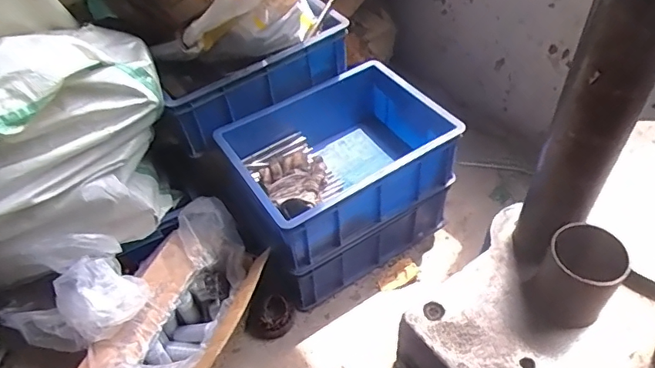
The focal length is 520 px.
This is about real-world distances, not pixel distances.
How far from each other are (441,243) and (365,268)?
18.3 cm

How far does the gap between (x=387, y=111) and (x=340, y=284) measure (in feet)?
1.341

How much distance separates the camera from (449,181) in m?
1.047

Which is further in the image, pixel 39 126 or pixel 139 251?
pixel 139 251

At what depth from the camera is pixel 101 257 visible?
0.930 meters

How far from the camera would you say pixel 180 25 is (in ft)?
3.143

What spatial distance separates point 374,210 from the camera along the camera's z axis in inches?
38.54

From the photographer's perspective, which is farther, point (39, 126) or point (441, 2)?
point (441, 2)

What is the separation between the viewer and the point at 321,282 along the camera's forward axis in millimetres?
1031

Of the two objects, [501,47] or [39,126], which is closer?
[39,126]

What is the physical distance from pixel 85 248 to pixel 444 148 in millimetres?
672

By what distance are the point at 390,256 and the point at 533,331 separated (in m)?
0.574

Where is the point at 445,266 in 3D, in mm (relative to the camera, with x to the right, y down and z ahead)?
(251, 177, 1106)

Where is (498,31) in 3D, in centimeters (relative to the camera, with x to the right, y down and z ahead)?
(40.5, -36.3, 122.8)

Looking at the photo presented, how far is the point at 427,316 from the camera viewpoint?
0.552 metres

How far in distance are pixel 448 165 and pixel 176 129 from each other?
54.3 centimetres

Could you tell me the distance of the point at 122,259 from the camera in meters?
1.048

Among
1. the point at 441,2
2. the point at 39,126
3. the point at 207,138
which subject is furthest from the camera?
the point at 441,2

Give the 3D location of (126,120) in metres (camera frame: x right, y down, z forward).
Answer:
(-0.338, -0.107, 0.870)

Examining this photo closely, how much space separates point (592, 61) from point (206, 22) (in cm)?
66.8

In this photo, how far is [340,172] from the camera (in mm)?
1115

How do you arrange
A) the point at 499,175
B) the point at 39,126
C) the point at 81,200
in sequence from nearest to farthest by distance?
1. the point at 39,126
2. the point at 81,200
3. the point at 499,175

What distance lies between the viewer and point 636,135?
2.194 feet
